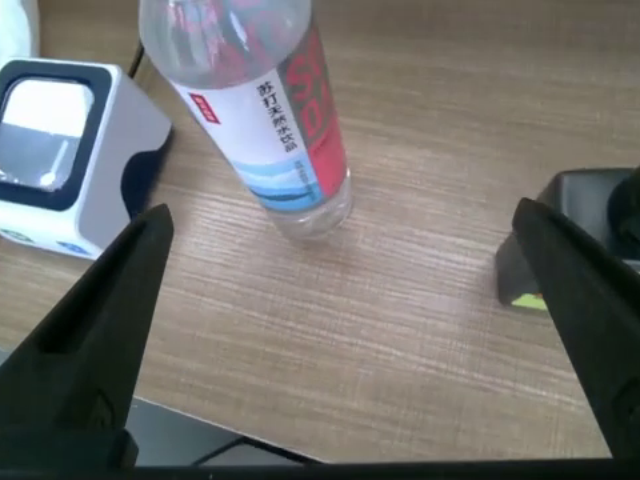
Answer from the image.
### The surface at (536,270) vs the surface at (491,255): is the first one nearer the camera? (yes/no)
yes

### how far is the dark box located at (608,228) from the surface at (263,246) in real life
Somewhere around 18.4 centimetres.

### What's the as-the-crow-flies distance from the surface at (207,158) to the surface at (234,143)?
Best guess: 14.9 centimetres.

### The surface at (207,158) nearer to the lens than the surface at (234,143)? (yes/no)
no

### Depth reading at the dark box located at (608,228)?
The dark box located at (608,228) sits about 14.5 centimetres away.

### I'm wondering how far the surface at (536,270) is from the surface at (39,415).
Just about 11.0 centimetres.

